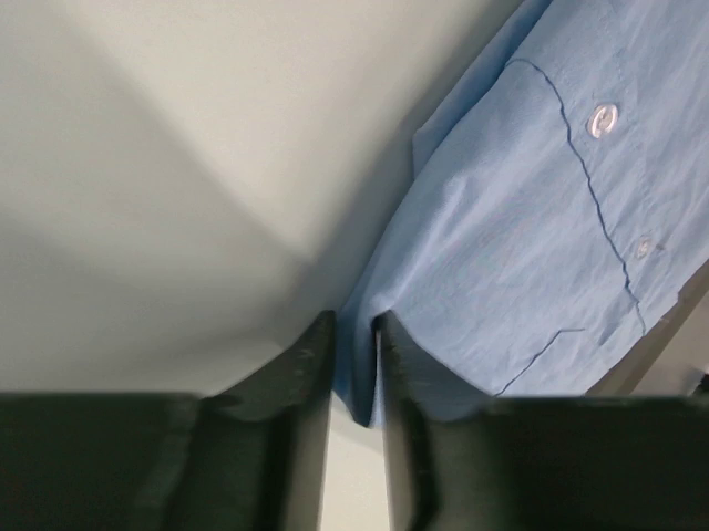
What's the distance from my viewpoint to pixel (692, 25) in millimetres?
Depth: 178 millimeters.
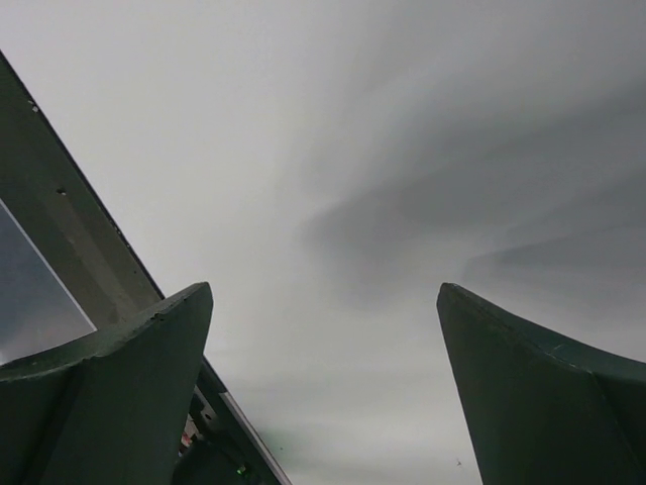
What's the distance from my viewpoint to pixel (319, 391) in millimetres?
Depth: 256 millimeters.
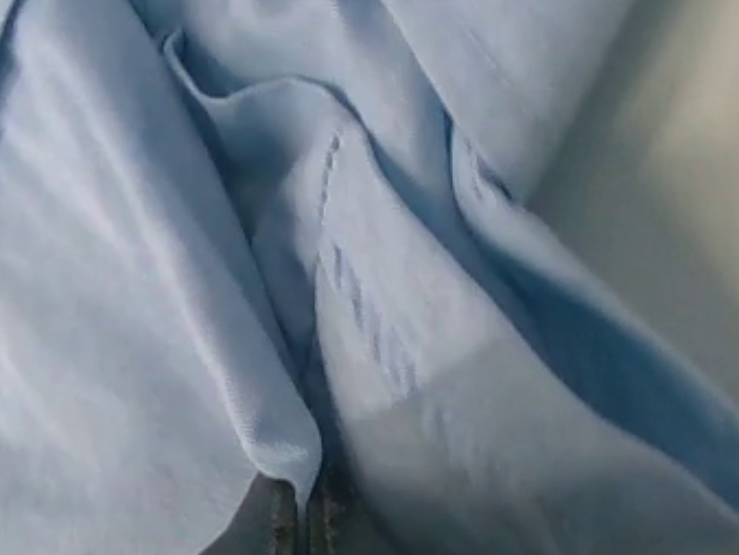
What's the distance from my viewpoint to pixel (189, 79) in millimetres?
Depth: 159 millimeters.
